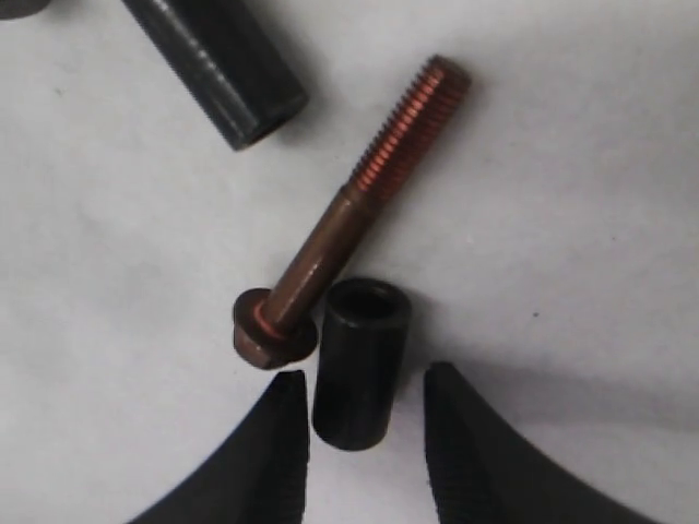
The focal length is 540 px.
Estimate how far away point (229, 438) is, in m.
0.089
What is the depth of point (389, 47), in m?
0.093
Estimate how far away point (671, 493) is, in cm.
11.0
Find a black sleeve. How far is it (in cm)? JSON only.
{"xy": [360, 366], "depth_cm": 10.3}
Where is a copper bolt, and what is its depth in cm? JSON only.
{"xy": [347, 234], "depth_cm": 10.1}
